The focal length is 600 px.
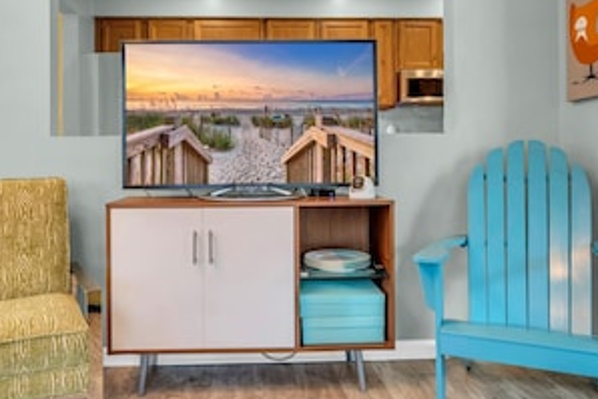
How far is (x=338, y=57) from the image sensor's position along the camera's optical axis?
2.64 metres

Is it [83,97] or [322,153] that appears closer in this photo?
[322,153]

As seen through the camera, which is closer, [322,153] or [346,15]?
[322,153]

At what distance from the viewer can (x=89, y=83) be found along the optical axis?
3.77 m

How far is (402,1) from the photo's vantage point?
5014 mm

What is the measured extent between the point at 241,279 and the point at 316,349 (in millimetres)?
421

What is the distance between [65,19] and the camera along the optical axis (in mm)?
3859

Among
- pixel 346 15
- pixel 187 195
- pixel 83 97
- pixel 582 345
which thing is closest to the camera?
pixel 582 345

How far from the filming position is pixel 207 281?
97.0 inches

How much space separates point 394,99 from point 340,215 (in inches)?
93.3

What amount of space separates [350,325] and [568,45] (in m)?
1.62

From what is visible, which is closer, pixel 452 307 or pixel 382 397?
pixel 382 397

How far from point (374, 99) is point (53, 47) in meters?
1.51

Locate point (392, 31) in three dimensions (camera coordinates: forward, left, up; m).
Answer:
(4.98, -0.76, 1.40)

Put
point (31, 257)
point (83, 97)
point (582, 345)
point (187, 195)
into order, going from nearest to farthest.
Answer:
point (582, 345), point (31, 257), point (187, 195), point (83, 97)

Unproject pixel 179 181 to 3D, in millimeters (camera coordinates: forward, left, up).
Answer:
(2666, 537, 84)

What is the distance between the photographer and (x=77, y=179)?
2.78 m

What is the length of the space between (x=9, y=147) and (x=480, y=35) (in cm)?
228

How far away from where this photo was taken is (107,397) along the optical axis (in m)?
2.51

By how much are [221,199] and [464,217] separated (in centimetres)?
119

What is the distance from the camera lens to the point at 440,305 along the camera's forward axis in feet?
7.10

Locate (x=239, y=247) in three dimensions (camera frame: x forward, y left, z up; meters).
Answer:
(2.47, 0.25, -0.19)

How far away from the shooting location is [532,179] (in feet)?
8.01
